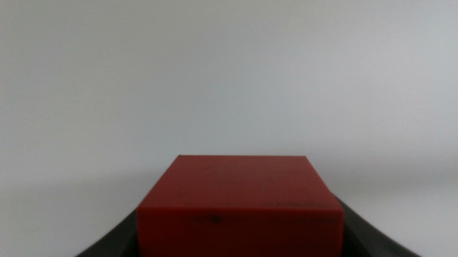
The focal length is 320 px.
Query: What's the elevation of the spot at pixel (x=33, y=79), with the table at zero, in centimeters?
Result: 0.0 cm
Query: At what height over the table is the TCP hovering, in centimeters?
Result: 10.9 cm
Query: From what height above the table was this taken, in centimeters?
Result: 22.7 cm
